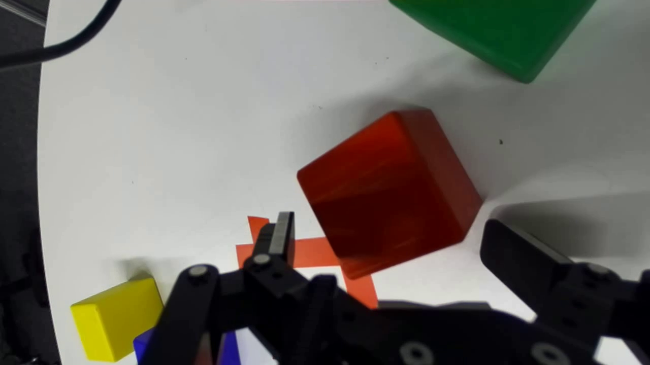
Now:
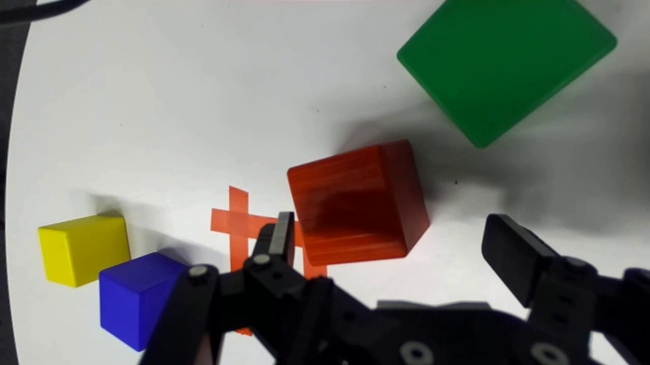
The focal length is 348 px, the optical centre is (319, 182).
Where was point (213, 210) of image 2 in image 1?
[237, 246]
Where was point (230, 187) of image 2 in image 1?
[249, 218]
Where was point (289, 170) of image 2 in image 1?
[299, 172]
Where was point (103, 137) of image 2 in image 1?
[119, 199]
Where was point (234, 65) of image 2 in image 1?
[225, 87]
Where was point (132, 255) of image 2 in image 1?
hidden
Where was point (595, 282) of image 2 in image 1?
on the gripper
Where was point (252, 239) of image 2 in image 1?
hidden
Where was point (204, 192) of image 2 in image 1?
[225, 230]
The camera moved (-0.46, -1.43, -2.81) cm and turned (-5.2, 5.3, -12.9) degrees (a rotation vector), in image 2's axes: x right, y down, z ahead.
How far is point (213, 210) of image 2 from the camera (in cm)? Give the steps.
Same point in image 1: (237, 246)
Lens distortion: small
With the camera's turn undone = (237, 246) rotated by (5.2, -5.3, 12.9) degrees = (194, 192)
Disparity in x = 194 − 213 = -19 px
Pixels from centre = 194 − 319 = -125 px
Depth = (focal length × move right − pixels from centre × move ahead) ÷ disparity = (348 × (-0.46) − (-125) × (-2.81)) ÷ (-19) = (-160.08 − 351.25) ÷ (-19) = -511.33 ÷ (-19) = 26.9 cm
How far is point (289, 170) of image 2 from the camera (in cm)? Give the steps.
Same point in image 1: (299, 172)
Lens distortion: small
With the camera's turn undone = (299, 172) rotated by (5.2, -5.3, 12.9) degrees = (273, 132)
Disparity in y = 132 − 170 = -38 px
Pixels from centre = 132 − 182 = -50 px
Depth = (focal length × move down − pixels from centre × move ahead) ÷ disparity = (348 × (-1.43) − (-50) × (-2.81)) ÷ (-38) = (-497.64 − 140.5) ÷ (-38) = -638.14 ÷ (-38) = 16.8 cm
